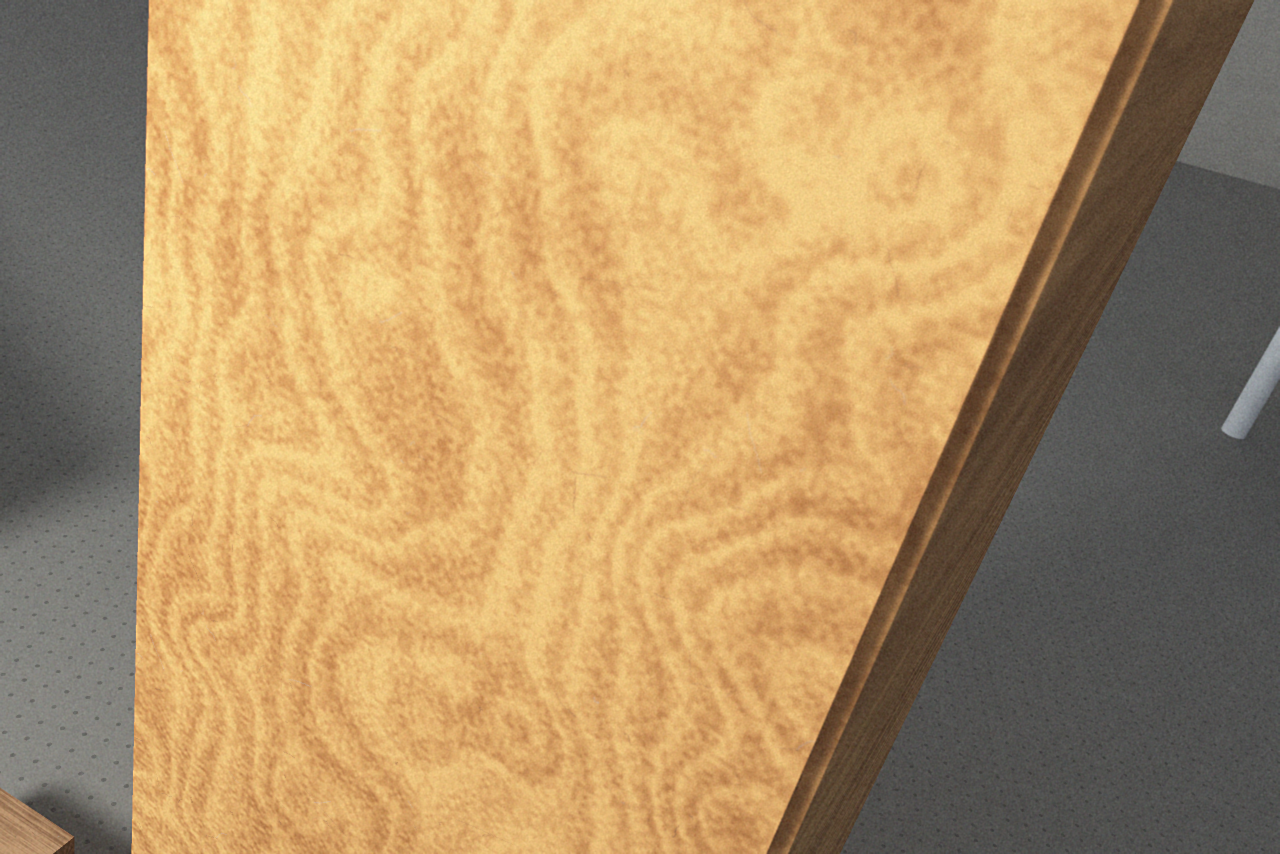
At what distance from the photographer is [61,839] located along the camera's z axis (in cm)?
49.0

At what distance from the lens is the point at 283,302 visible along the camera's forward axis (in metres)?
0.24

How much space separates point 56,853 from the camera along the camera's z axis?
48.5cm

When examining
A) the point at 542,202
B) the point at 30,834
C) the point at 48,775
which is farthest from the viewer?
the point at 48,775

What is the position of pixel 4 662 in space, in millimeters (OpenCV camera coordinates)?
(-355, 132, 624)

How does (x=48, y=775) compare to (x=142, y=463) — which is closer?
(x=142, y=463)

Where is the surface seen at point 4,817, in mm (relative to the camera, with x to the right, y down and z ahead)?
(-280, 172, 492)

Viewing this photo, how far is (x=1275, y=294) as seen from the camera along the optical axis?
77.92 inches

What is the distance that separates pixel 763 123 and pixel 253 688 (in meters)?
0.20

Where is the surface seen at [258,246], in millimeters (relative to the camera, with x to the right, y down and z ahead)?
(-81, -38, 237)

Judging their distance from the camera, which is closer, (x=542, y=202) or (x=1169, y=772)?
(x=542, y=202)

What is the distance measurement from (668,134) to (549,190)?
0.03 m

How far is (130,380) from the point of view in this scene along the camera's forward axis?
0.89m

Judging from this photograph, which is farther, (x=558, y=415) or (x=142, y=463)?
(x=142, y=463)

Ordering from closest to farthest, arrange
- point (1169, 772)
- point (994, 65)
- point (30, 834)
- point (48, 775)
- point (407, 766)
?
point (994, 65), point (407, 766), point (30, 834), point (48, 775), point (1169, 772)

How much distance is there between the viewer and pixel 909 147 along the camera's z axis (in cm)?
16.3

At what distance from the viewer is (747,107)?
0.17m

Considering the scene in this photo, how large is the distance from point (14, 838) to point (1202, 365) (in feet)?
4.99

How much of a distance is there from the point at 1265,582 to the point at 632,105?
1.07 m

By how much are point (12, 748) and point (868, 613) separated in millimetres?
547

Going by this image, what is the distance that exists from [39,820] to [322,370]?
1.223ft

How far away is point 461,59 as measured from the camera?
196 mm

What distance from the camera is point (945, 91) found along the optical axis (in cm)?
15.8
